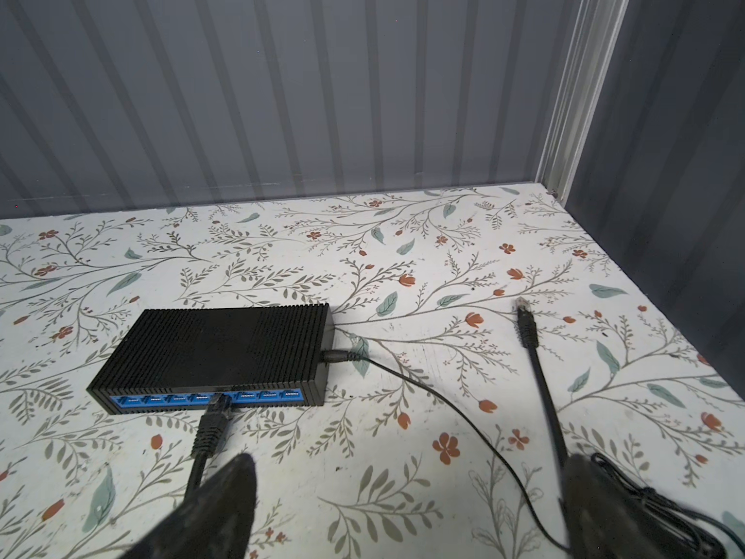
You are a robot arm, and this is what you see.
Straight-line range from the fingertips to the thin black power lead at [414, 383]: 13.5 centimetres.
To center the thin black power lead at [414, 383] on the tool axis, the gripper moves 0.5 centimetres right and 7.3 centimetres down.
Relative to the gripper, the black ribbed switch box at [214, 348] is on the left.
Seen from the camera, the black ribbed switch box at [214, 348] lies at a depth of 22.3 centimetres.
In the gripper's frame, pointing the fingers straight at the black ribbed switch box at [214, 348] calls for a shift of 13.1 centimetres left and 5.0 centimetres down.
